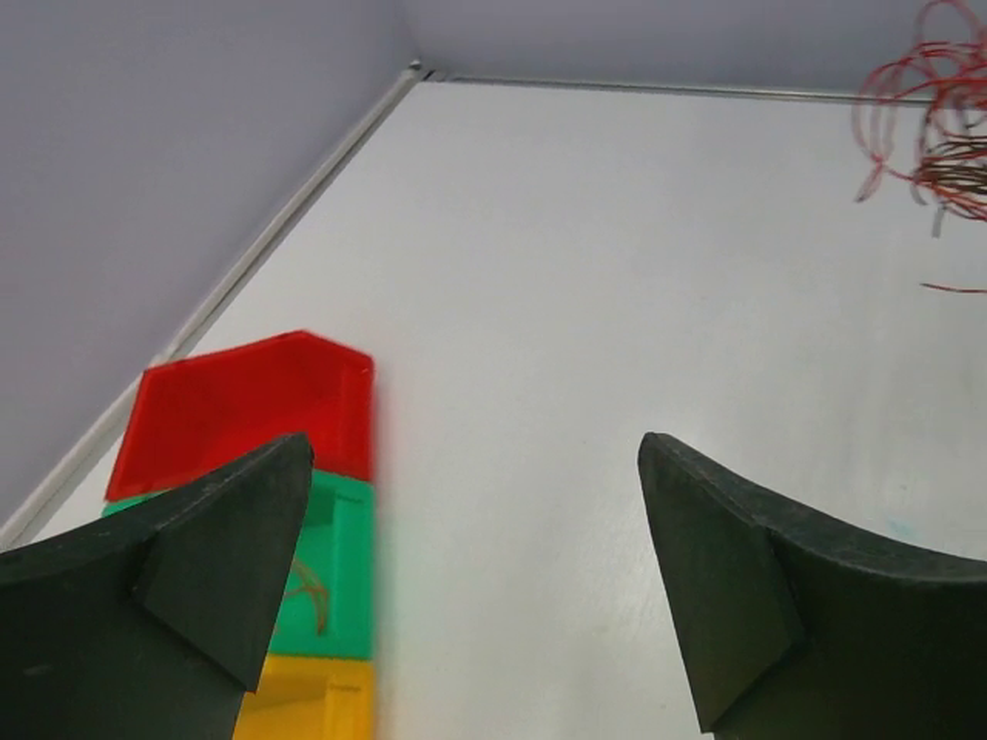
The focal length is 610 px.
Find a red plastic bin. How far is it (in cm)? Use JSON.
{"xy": [213, 407], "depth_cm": 51.5}
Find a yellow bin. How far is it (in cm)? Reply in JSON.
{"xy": [310, 697], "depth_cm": 37.7}
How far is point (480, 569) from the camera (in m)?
0.415
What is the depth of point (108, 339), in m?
0.575
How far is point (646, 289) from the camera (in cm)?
52.3
